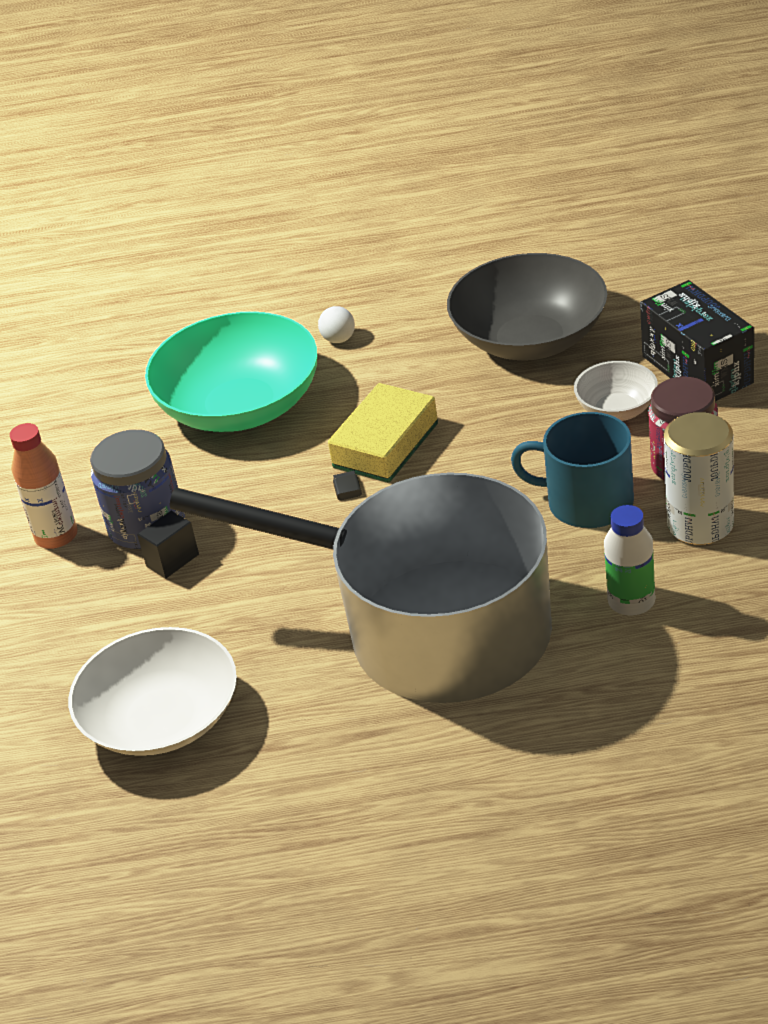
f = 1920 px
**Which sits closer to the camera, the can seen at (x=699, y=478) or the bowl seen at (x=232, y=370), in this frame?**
The can

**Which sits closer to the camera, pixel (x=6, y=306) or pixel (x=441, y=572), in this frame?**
Pixel (x=441, y=572)

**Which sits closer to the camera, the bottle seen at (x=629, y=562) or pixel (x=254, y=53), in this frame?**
The bottle seen at (x=629, y=562)

